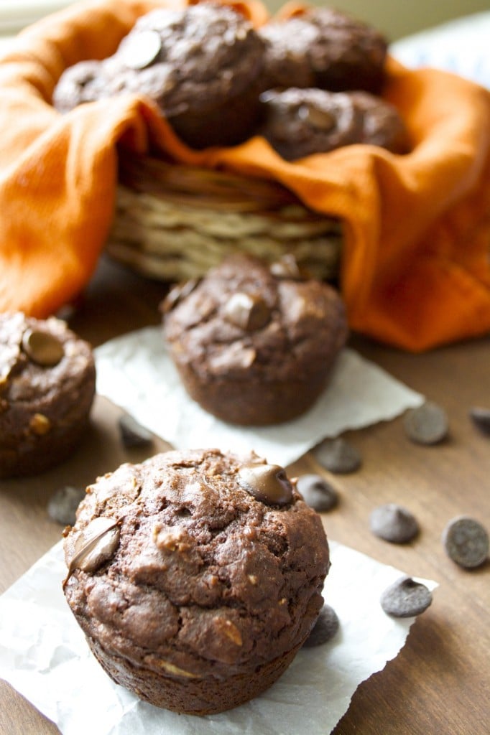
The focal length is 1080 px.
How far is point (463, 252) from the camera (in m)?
0.505
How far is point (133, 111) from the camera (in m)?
0.411
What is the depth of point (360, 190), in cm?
42.6
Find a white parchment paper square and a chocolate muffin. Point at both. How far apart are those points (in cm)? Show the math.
White parchment paper square: at (196, 428), depth ≈ 42.5 cm
Chocolate muffin: at (195, 577), depth ≈ 31.1 cm
Offset in the image plane ≈ 3.7 cm
Depth offset = 42.5 - 31.1 = 11.4 cm
Distance = √(offset in the image plane² + depth offset²) = √(3.7² + 11.4²) = 12.0 cm
